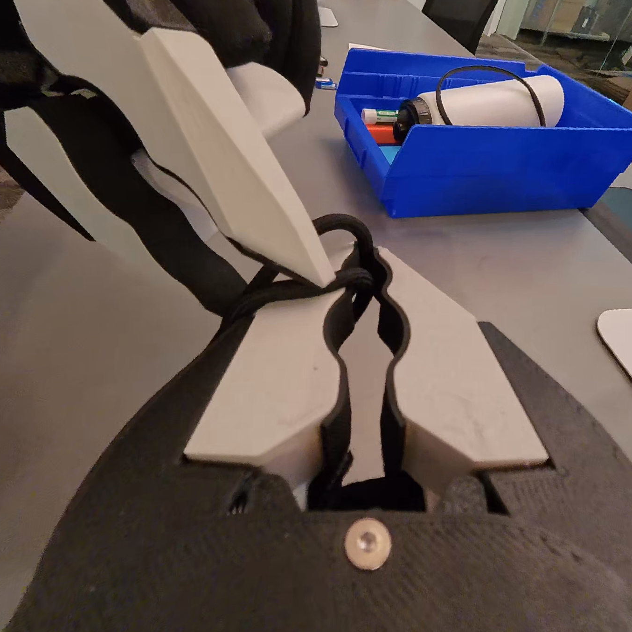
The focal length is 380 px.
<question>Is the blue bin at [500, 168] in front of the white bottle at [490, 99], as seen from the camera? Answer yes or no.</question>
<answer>Yes.</answer>
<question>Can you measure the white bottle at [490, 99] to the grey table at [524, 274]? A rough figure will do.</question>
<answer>Looks like 9 inches.</answer>
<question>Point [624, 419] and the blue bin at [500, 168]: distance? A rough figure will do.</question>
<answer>9 inches</answer>
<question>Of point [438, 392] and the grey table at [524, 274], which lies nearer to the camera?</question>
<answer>That would be point [438, 392].</answer>
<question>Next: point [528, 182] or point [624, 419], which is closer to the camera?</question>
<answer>Going with point [624, 419].</answer>
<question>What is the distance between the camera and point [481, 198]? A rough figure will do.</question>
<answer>It's roughly 14 inches from the lens.</answer>
